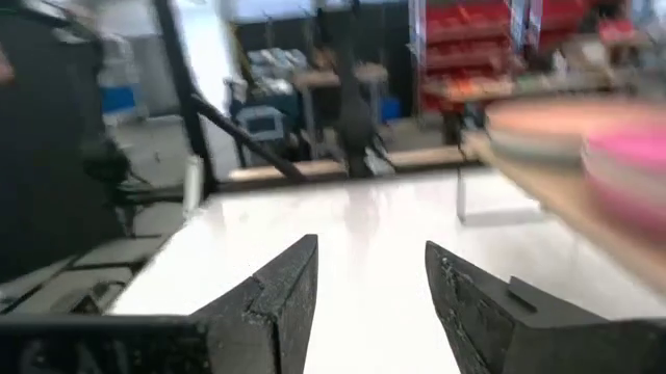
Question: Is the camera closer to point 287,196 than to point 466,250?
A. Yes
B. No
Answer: B

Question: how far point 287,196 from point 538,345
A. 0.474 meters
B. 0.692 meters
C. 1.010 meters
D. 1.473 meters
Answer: B

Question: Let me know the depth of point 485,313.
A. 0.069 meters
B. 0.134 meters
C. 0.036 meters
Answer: A

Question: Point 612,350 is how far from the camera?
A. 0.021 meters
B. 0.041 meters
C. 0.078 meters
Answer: B

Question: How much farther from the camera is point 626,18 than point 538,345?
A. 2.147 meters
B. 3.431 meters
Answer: B

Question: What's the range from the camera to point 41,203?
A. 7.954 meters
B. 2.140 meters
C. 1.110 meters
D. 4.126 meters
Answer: B

